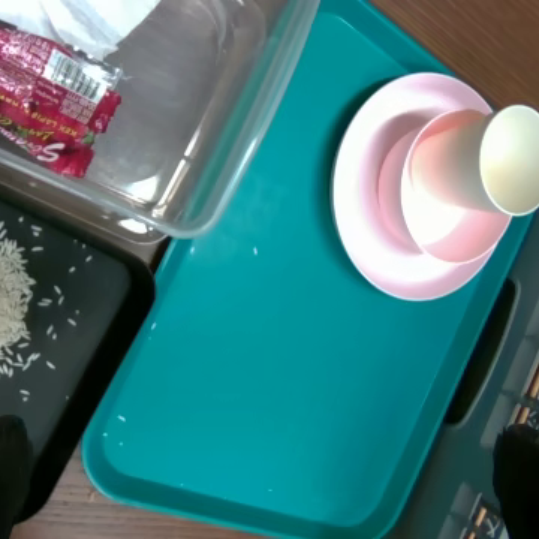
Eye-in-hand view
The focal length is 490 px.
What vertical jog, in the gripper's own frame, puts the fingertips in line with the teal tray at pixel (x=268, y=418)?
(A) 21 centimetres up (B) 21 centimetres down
B
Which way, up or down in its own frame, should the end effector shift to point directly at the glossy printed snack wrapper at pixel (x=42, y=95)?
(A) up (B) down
A
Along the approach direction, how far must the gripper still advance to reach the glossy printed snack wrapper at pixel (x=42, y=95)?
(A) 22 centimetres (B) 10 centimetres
A
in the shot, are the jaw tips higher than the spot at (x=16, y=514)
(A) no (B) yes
B
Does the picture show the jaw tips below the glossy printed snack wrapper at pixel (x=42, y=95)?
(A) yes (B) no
A
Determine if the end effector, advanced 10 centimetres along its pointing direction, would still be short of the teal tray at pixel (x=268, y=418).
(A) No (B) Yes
B
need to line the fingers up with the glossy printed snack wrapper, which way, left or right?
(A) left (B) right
A
